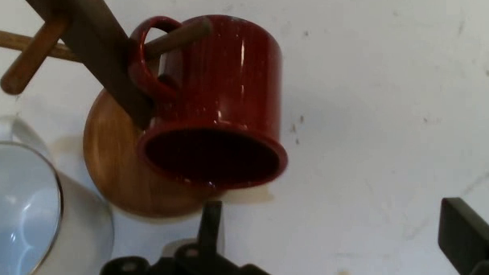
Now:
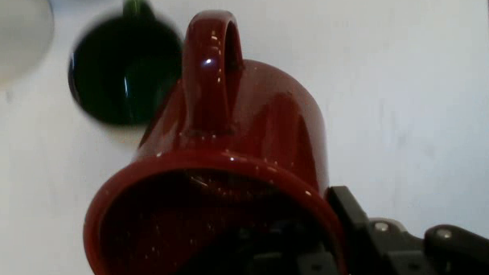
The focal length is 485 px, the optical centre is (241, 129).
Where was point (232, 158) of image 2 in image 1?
moved
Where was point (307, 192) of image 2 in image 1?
moved
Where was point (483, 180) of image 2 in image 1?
out of view
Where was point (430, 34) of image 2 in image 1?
out of view
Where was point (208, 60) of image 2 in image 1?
moved
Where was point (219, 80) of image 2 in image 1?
moved
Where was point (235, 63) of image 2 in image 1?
moved
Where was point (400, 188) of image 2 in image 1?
out of view
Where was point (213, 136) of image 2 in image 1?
moved
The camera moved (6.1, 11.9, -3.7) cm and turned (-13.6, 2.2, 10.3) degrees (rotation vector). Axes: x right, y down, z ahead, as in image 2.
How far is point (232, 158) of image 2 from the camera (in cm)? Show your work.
In image 1: it moved, so can't triangulate
Estimated depth ≈ 13.0 cm
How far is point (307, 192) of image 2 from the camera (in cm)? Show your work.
In image 1: it moved, so can't triangulate
Estimated depth ≈ 13.6 cm
